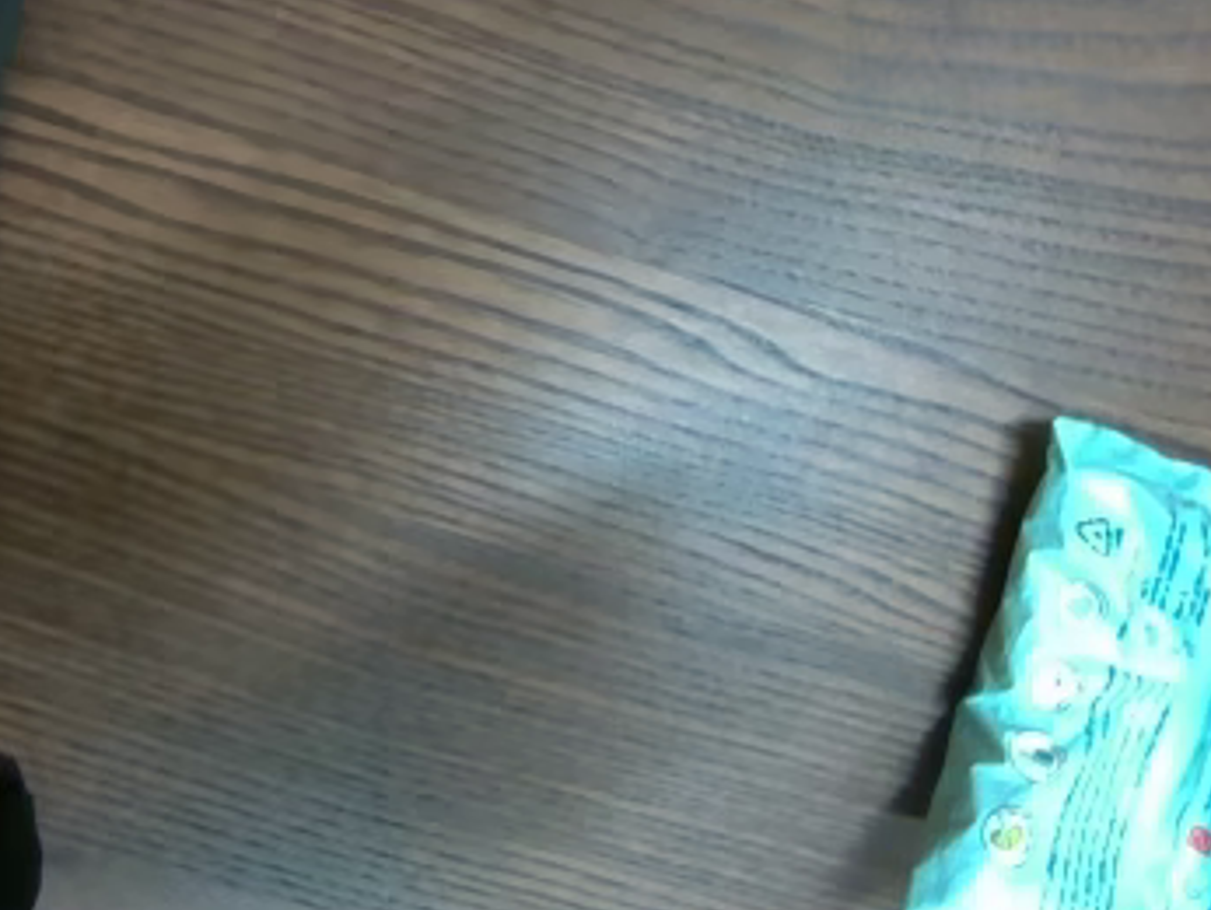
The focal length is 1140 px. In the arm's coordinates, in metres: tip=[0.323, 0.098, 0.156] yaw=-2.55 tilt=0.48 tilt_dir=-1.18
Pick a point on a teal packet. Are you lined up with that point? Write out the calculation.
Teal packet: at (1177, 603)
Going straight down, the gripper lands at: (537, 573)
Error right in the image ≈ 0.140 m
Error up in the image ≈ -0.004 m
Image right, in the arm's axes = (cos(yaw), sin(yaw)) = (cos(-2.55), sin(-2.55)) = (-0.830, -0.558)
Image up, in the arm's axes = (-sin(yaw), cos(yaw)) = (0.558, -0.830)
Move = error right × image right + error up × image up = 0.140 × (-0.830, -0.558) + (-0.004) × (0.558, -0.830) = (-0.118, -0.075) m
Target = tip + move = (0.323, 0.098) + (-0.118, -0.075) = (0.205, 0.023) m
Distance to move = √((-0.118)² + (-0.075)²) = 0.140 m
Lined up (within 0.02 m)? 0.140 ≥ 0.02, so no
